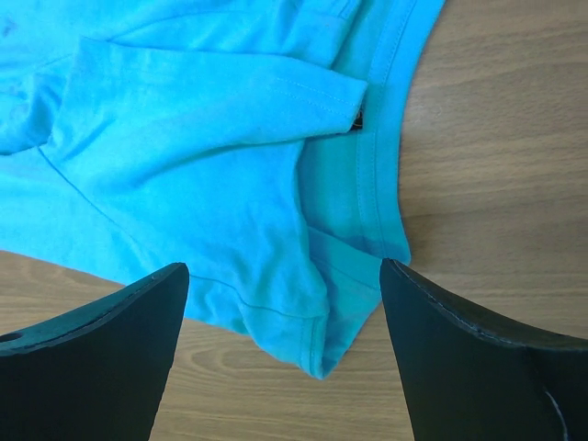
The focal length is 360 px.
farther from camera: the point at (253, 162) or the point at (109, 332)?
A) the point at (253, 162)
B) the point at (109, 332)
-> A)
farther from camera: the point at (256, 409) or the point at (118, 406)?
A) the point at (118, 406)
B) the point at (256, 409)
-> B)
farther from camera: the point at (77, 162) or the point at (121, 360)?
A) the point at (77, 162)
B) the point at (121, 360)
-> A)
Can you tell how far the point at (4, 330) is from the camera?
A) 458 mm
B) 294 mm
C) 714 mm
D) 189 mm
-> B)
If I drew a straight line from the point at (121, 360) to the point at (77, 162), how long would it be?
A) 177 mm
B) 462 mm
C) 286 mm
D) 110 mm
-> A)
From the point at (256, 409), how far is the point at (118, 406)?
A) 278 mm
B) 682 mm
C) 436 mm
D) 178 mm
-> D)
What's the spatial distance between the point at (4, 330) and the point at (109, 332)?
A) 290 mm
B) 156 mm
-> A)
